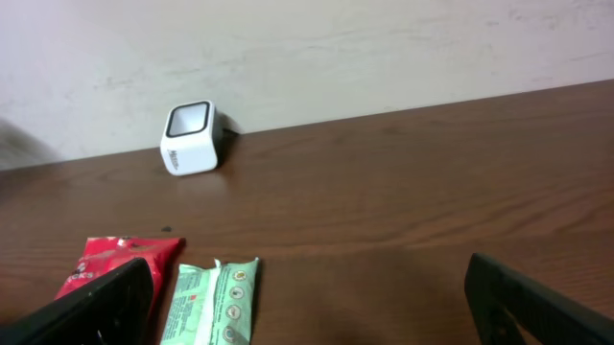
Question: Tell me the sideways offset of the red packet at (109, 252) relative to the end effector. (in centimetres) Use a full sentence.
Answer: I need to move sideways to line up with the red packet at (109, 252), and the move is 21.7 cm to the left.

Question: Advance the TCP 8.6 cm along its approach direction: would it remain short of the red packet at (109, 252)? True or false?
Answer: True

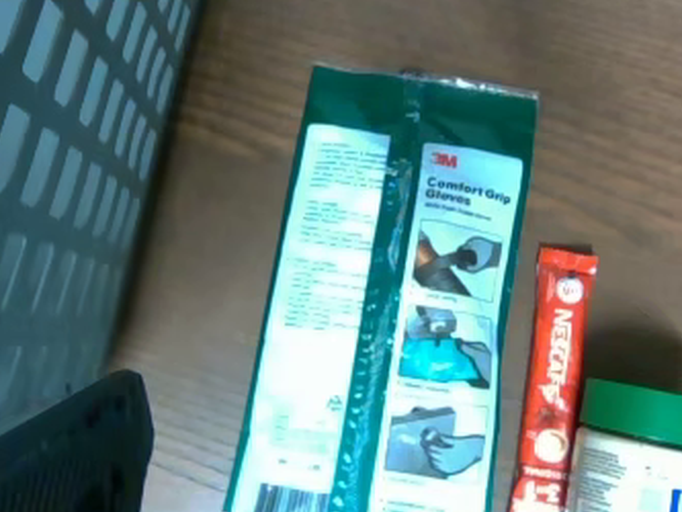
Question: Tell me the sideways offset of the red packet at (568, 267) relative to the end effector. (in centimetres) Use a full sentence.
Answer: I need to move sideways to line up with the red packet at (568, 267), and the move is 8.2 cm to the right.

Question: Advance the TCP 20 cm along its approach direction: would it remain short of the red packet at (568, 267)? True or false?
Answer: True

